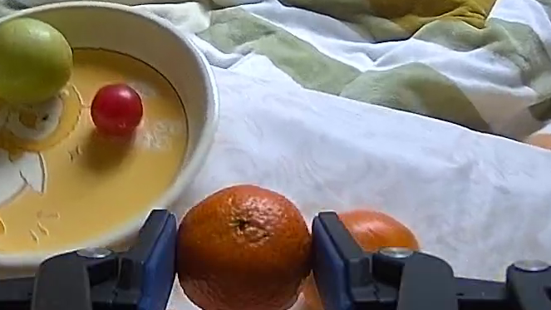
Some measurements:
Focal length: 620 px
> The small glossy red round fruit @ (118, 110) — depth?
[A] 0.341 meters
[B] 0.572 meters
A
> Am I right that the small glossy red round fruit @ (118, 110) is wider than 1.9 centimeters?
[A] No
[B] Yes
B
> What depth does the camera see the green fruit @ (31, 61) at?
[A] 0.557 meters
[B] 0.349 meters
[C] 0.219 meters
B
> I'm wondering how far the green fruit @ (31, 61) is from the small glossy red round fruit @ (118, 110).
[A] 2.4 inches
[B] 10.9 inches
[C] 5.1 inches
A
